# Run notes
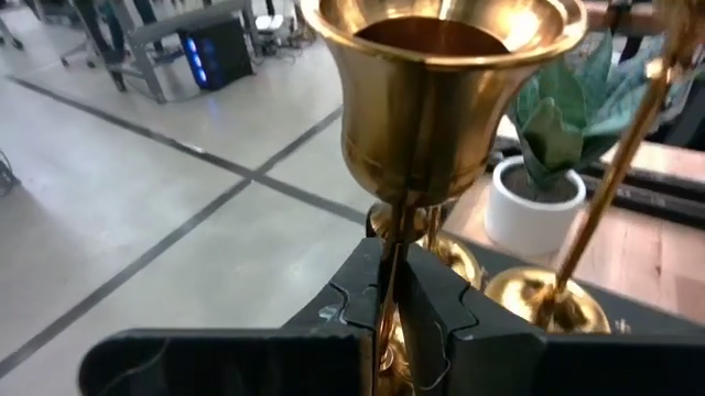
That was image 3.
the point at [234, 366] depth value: 0.04 m
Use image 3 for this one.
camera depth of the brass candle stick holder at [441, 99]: 0.06 m
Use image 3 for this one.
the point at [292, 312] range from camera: 1.33 m
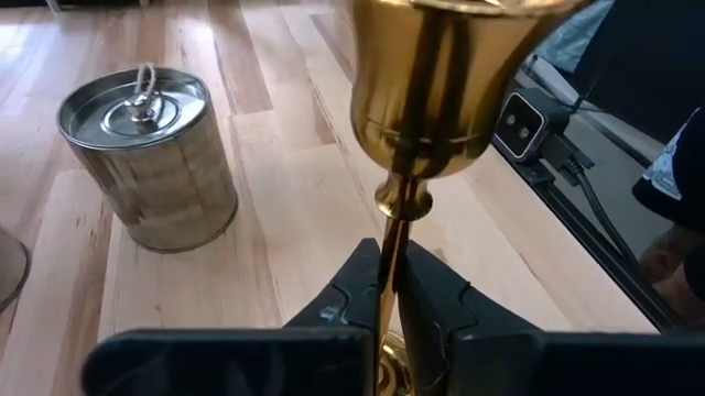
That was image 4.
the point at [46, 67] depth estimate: 0.38 m
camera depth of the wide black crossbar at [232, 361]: 0.04 m
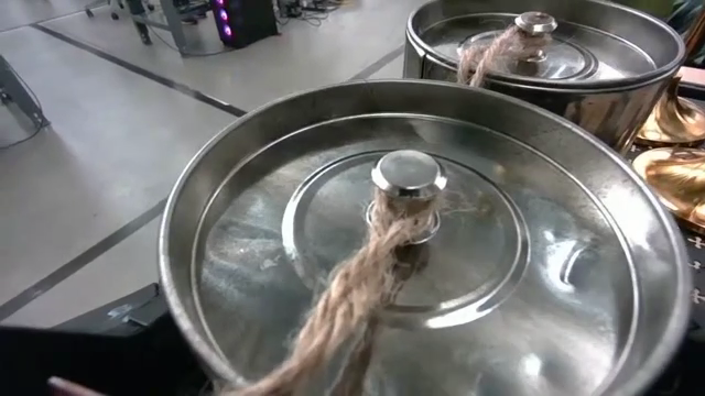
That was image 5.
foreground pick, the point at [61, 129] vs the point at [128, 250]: the point at [128, 250]
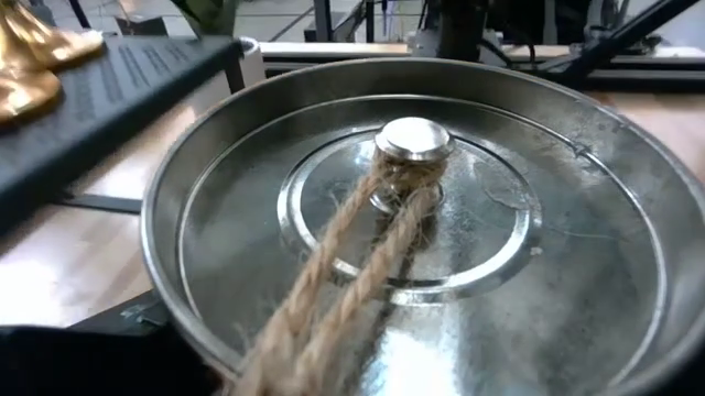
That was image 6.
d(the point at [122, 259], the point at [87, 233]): 0.05 m
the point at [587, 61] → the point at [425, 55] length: 0.20 m
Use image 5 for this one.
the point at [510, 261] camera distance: 0.10 m
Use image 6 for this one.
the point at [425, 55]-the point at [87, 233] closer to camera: the point at [87, 233]
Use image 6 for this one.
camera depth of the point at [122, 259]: 0.26 m
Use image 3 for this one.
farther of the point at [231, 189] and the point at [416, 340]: the point at [231, 189]
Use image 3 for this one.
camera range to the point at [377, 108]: 0.07 m
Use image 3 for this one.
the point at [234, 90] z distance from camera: 2.90 m
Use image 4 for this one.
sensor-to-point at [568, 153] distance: 0.29 m
